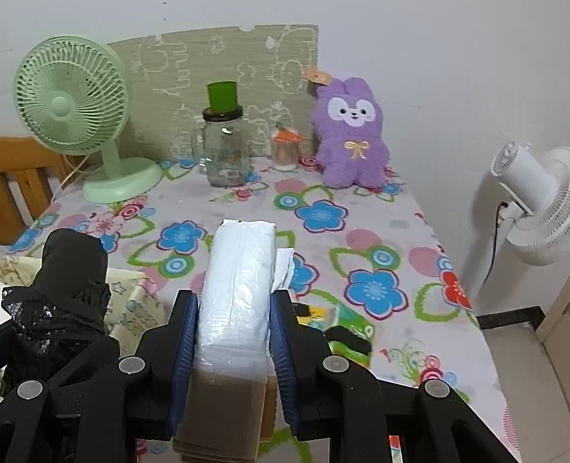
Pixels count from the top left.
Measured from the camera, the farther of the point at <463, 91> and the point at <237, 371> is the point at <463, 91>.
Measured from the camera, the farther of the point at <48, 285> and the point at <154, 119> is the point at <154, 119>.
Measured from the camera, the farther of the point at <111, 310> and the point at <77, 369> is the point at <111, 310>.
